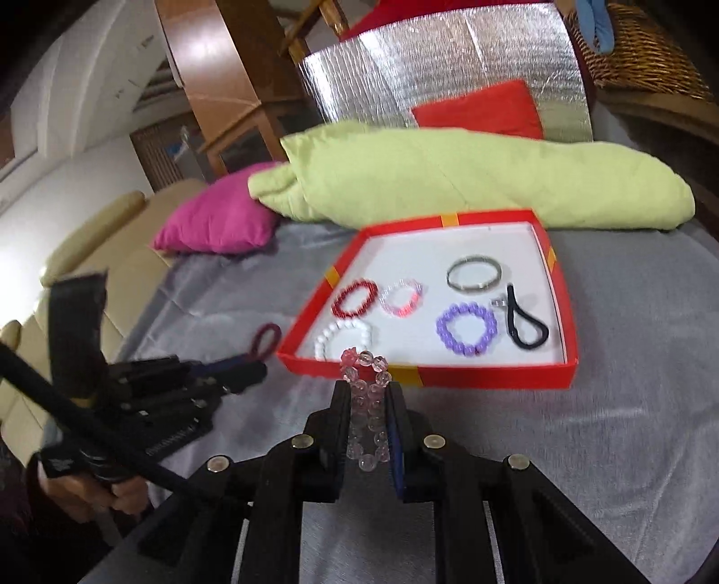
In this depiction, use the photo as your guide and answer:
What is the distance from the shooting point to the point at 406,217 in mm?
417

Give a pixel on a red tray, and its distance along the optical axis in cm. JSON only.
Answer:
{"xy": [472, 375], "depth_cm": 18.1}

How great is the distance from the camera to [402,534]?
131mm

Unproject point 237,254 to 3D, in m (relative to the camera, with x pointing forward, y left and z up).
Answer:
(0.682, 0.343, 0.168)

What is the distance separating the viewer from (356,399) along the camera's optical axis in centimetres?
12.1

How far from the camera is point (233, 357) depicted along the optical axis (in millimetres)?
197

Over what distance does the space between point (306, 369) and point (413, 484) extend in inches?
8.21

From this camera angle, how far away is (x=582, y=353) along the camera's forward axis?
0.171m

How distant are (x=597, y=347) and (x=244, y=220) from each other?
67.2 cm

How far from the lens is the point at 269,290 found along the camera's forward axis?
1.510ft

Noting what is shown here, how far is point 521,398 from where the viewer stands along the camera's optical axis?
17.0 centimetres

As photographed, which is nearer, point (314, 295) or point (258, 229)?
point (314, 295)

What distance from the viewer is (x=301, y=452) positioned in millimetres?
74

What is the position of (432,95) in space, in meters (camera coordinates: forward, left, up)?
(0.695, -0.231, 0.757)

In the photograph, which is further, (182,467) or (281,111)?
(281,111)

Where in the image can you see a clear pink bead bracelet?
[366, 382]

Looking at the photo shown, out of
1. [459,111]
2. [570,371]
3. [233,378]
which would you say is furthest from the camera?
[459,111]

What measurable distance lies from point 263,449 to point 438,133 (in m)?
0.498

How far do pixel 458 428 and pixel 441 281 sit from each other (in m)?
0.172
